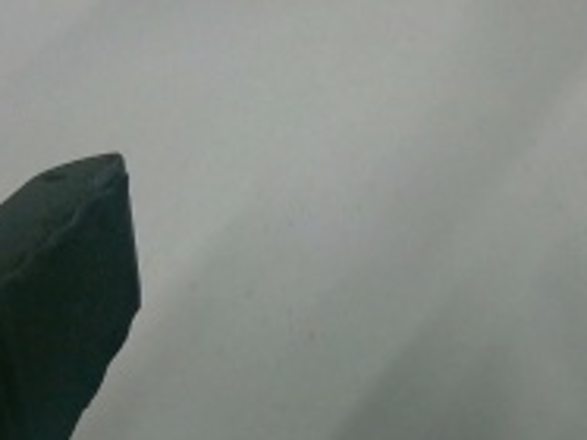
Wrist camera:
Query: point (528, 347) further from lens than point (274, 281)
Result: no
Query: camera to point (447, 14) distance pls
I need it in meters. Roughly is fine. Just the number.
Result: 0.19
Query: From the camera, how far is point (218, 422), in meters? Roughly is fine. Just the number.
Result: 0.14
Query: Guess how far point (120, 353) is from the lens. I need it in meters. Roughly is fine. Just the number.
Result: 0.15
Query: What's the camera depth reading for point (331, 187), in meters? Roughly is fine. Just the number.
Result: 0.16
